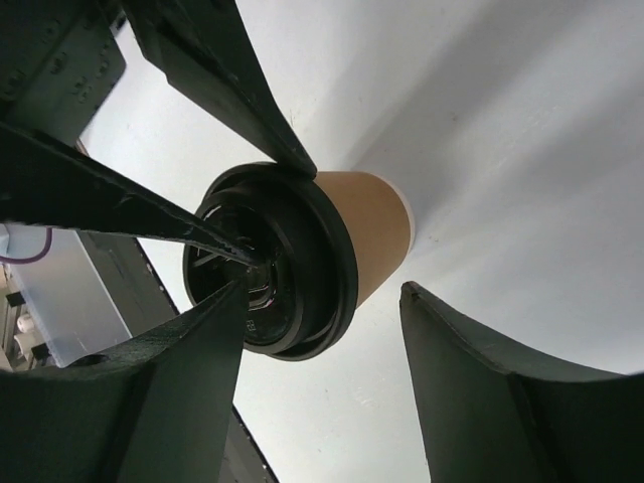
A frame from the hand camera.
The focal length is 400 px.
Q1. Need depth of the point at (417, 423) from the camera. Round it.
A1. 0.26 m

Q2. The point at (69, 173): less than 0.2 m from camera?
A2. yes

